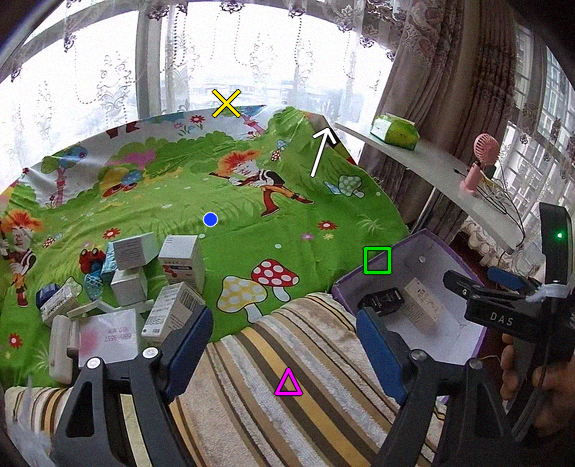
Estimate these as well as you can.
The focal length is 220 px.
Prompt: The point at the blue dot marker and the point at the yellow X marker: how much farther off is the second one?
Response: 224 mm

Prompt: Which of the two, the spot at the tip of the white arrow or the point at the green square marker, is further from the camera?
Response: the spot at the tip of the white arrow

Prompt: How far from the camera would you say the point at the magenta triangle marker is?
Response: 136 mm

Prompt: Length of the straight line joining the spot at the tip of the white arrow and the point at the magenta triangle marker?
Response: 515 mm

